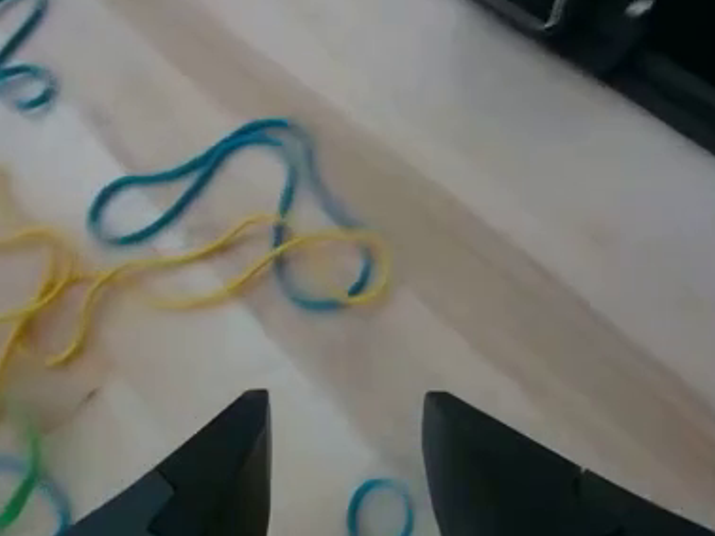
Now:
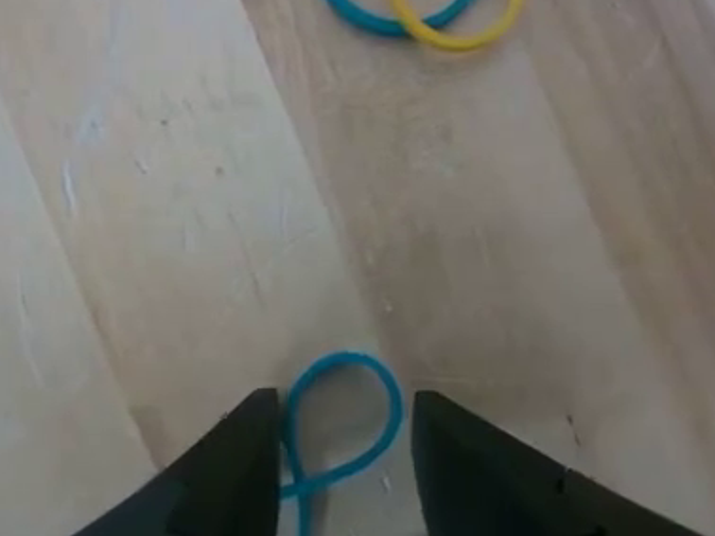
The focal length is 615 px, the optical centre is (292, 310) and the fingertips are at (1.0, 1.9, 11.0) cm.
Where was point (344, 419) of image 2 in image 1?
[382, 522]
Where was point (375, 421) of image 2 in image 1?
[399, 523]
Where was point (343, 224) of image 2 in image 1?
[340, 406]
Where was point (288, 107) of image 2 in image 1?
[293, 360]
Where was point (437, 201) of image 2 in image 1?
[384, 375]
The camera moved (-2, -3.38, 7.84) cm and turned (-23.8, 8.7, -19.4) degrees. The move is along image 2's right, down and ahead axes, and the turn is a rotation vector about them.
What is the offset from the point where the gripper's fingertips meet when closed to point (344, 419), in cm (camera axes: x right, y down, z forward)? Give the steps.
Same point in image 1: (382, 522)
Lens distortion: small
With the camera's turn undone = (382, 522) rotated by (23.8, -8.7, 19.4) degrees = (257, 264)
Disparity in y = 264 − 419 = -155 px
Pixels from centre = 264 − 310 = -46 px
Depth = (focal length × move down − pixels from centre × move ahead) / disparity = (615 × (-3.38) − (-46) × 7.84) / (-155) = (-2078.7 − (-360.64)) / (-155) = -1718.06 / (-155) = 11.1 cm
Right of the camera = (x − centre x) × depth / focal length = (344 − 292) × 11.1 / 615 = 0.9 cm
Down from the camera = (y − centre y) × depth / focal length = (419 − 310) × 11.1 / 615 = 2.0 cm
Offset = (right, down, depth) − fingertips = (0.9, 2.0, 11.1) − (1.0, 1.9, 11.0) = (-0.1, 0.1, 0.1) cm
Would closing now pinch that exact spot? yes
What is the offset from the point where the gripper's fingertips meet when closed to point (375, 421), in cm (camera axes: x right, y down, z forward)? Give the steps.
Same point in image 1: (399, 523)
Lens distortion: small
With the camera's turn undone = (399, 523) rotated by (23.8, -8.7, 19.4) degrees = (272, 269)
Disparity in y = 269 − 421 = -152 px
Pixels from centre = 269 − 310 = -41 px
Depth = (focal length × move down − pixels from centre × move ahead) / disparity = (615 × (-3.38) − (-41) × 7.84) / (-152) = (-2078.7 − (-321.44)) / (-152) = -1757.26 / (-152) = 11.6 cm
Right of the camera = (x − centre x) × depth / focal length = (375 − 292) × 11.6 / 615 = 1.6 cm
Down from the camera = (y − centre y) × depth / focal length = (421 − 310) × 11.6 / 615 = 2.1 cm
Offset = (right, down, depth) − fingertips = (1.6, 2.1, 11.6) − (1.0, 1.9, 11.0) = (0.6, 0.2, 0.6) cm
Would closing now pinch that exact spot? maybe
